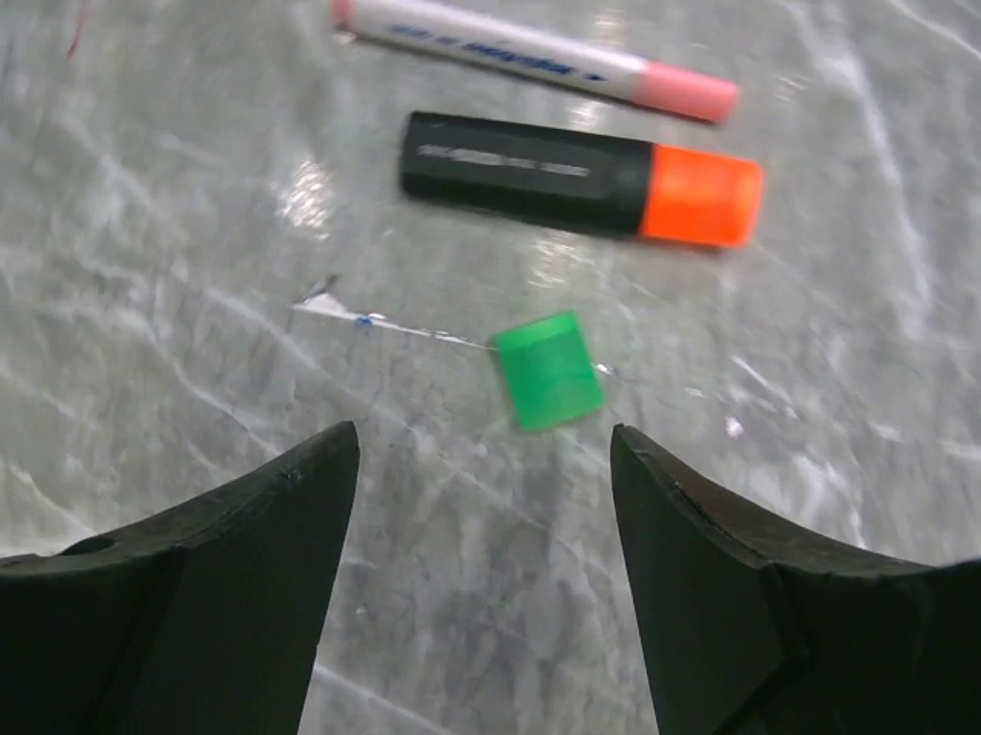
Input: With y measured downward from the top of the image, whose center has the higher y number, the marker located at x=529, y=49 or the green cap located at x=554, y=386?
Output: the green cap
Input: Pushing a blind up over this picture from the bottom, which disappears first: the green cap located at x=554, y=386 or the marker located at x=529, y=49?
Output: the green cap
